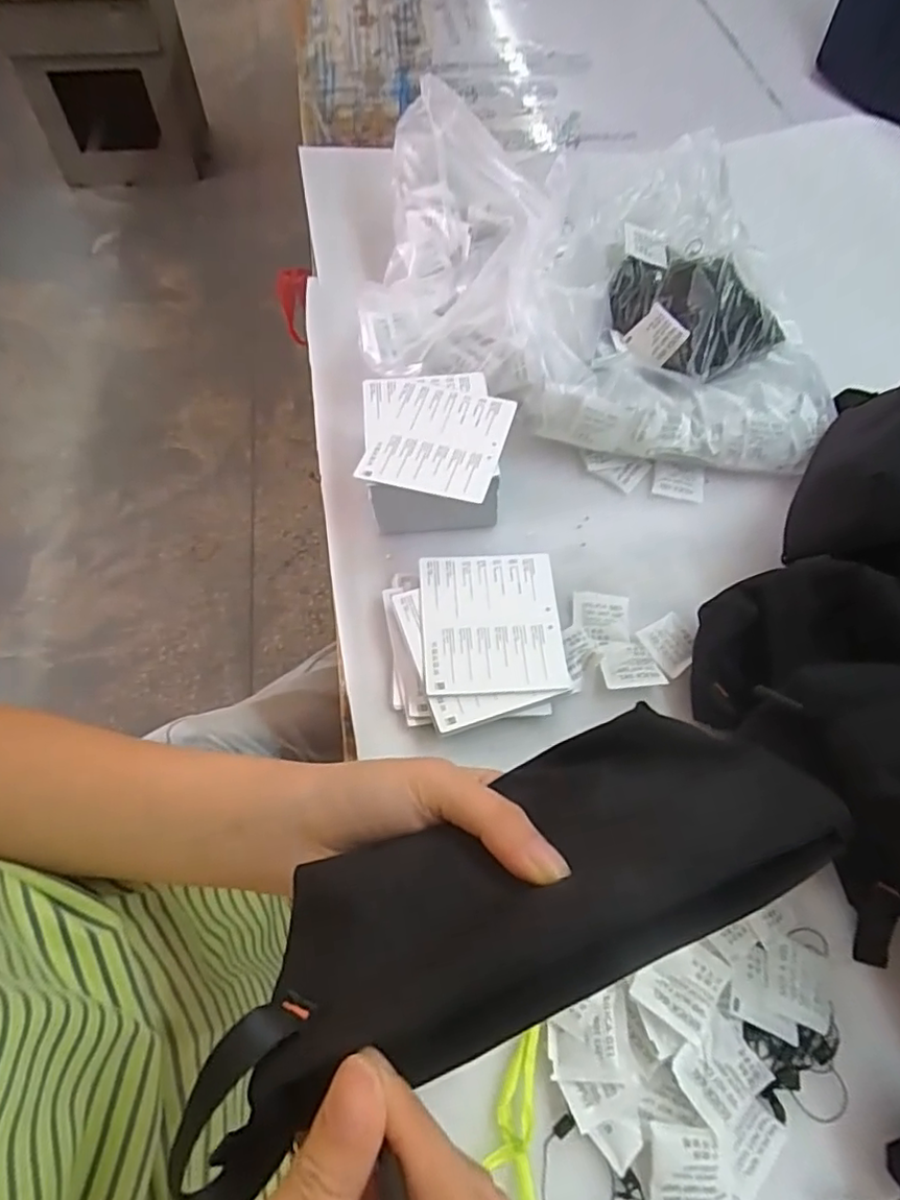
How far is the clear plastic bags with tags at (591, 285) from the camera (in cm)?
57.2
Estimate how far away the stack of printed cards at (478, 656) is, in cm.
43.4
